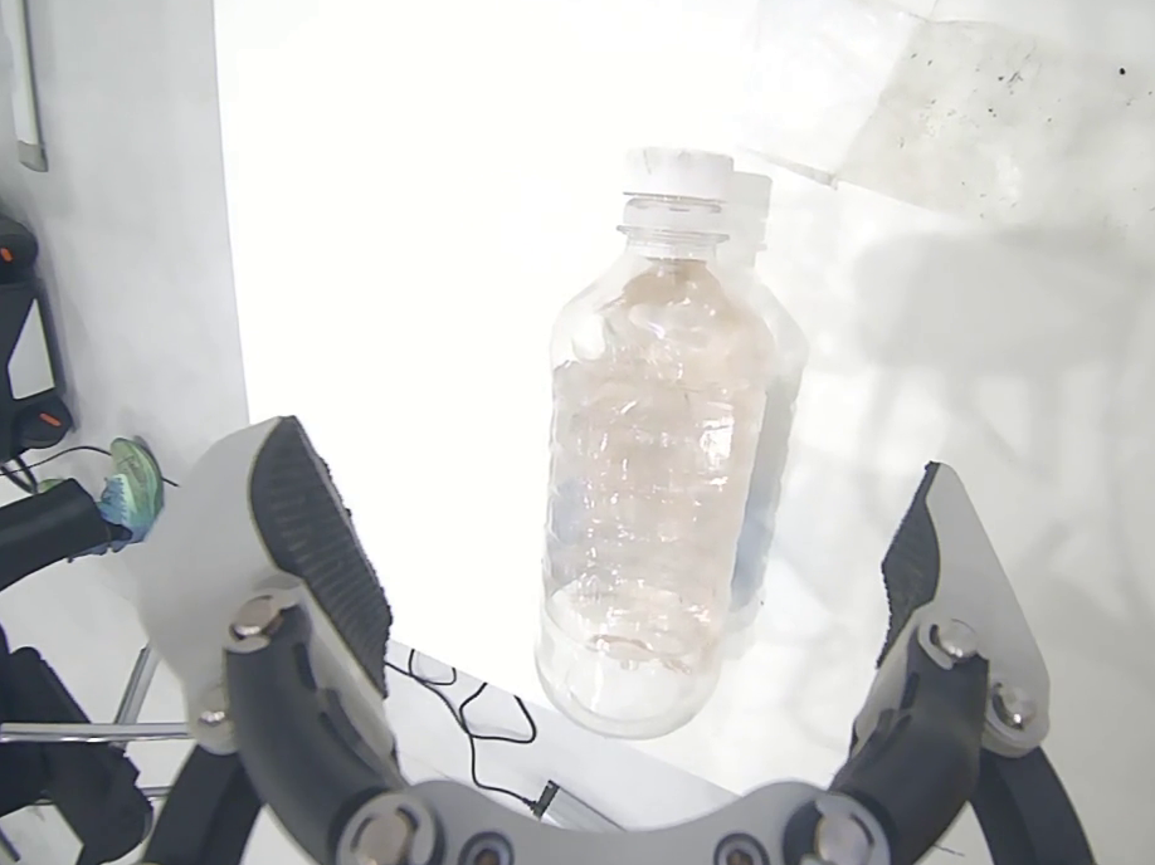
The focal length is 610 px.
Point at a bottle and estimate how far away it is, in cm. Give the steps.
Position in the image: (622, 487)
Edges: (597, 731), (696, 152)
Size in pixels = √((696 - 597)² + (731 - 152)²) = 587 px
True size ≈ 17.2 cm
Depth = focal length · true size / size in pixels = 610 · 17.2 / 587 = 17.9 cm
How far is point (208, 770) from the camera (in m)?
0.077
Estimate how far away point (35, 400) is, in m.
1.466
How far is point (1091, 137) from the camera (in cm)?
14.9
